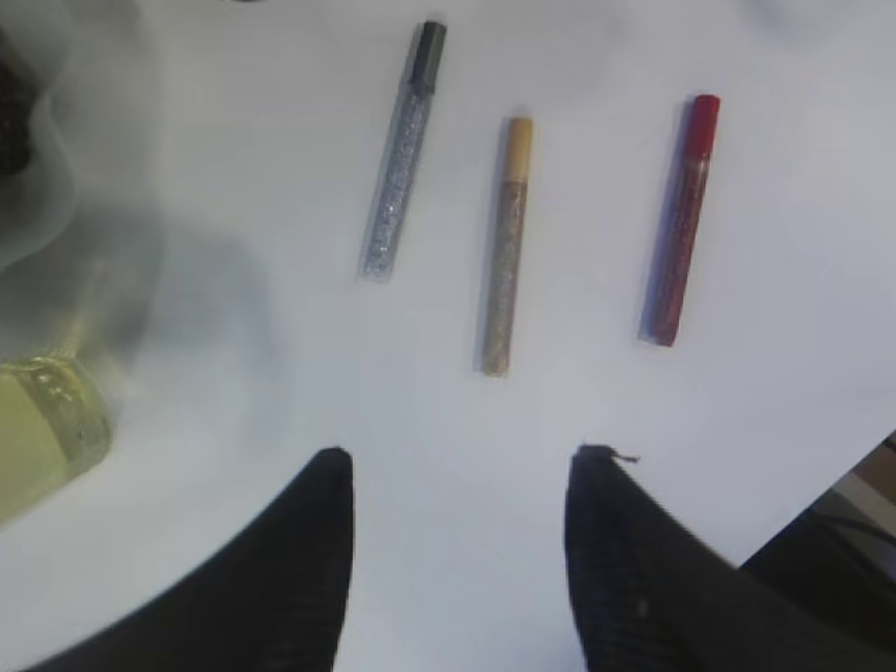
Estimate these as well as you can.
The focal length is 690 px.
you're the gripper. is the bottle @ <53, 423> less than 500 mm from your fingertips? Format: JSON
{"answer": true}

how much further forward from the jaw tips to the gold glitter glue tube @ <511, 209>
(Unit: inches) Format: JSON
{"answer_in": 9.4}

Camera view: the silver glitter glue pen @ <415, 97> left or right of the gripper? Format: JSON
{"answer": "left"}

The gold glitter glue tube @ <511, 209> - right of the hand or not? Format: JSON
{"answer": true}

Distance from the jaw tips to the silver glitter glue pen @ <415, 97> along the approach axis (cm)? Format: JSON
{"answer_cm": 25.3}

